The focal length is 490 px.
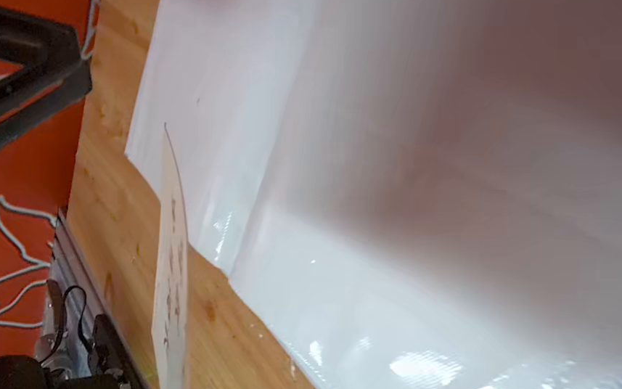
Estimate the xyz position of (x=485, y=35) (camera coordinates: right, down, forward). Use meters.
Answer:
(0.062, -0.054, 0.211)

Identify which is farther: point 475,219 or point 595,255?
point 475,219

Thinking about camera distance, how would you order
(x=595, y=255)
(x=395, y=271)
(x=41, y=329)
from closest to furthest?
(x=595, y=255) < (x=395, y=271) < (x=41, y=329)

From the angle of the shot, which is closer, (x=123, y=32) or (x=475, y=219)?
(x=475, y=219)

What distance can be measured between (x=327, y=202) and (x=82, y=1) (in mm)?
469

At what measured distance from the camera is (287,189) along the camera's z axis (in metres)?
0.28

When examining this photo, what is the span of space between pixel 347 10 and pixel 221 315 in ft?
0.64

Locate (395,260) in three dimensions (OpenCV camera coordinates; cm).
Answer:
(3.5, 2.9, 23.3)

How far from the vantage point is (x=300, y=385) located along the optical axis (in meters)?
0.28

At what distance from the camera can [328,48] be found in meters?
0.26

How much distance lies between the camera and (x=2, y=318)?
64.1 centimetres

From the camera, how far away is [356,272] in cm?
24.8

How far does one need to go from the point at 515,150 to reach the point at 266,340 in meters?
0.17

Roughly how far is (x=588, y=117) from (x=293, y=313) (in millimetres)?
157

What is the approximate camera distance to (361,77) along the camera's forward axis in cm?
24.8

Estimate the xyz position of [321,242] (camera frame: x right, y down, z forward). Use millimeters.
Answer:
(3, 24, 264)

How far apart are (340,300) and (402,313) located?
3.6 cm

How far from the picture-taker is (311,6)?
27.1 cm

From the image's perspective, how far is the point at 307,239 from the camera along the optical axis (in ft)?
0.89

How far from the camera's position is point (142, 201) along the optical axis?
1.426ft

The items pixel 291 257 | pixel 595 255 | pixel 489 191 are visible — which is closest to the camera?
pixel 595 255

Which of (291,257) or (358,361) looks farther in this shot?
(291,257)

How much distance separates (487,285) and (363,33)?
0.393ft
